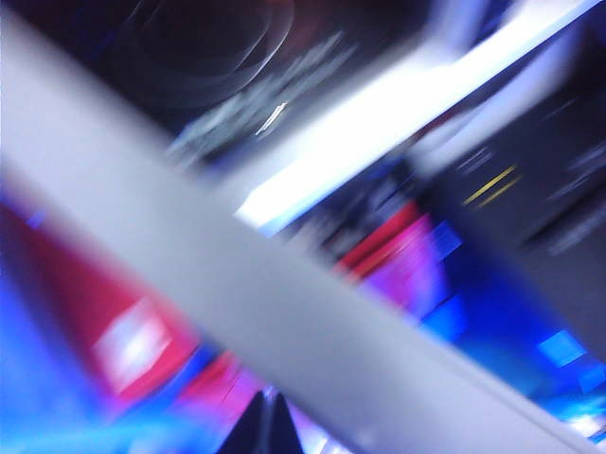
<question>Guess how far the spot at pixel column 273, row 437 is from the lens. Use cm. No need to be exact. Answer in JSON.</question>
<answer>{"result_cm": 8}</answer>
